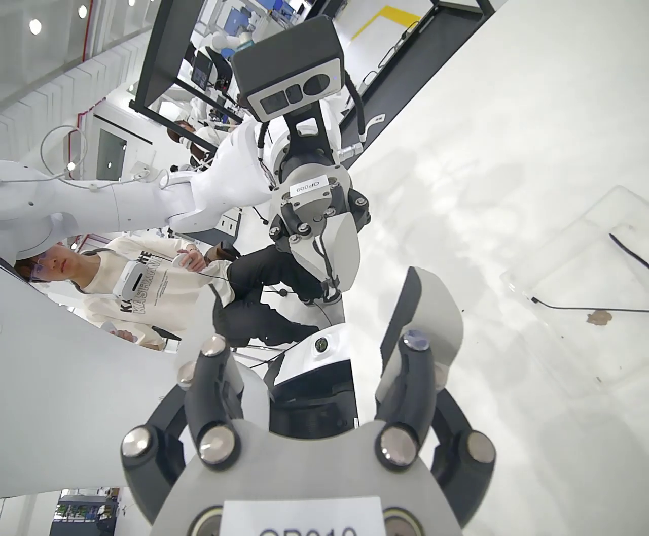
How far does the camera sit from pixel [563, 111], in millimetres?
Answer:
Roughly 206 millimetres.
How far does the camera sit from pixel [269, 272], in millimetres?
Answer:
Roughly 976 millimetres.
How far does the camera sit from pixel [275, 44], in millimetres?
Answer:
Roughly 135 millimetres.
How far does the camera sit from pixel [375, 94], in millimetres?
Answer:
Roughly 815 millimetres.
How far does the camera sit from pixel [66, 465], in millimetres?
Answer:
Roughly 259 millimetres.
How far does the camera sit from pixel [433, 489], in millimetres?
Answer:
Roughly 51 millimetres.
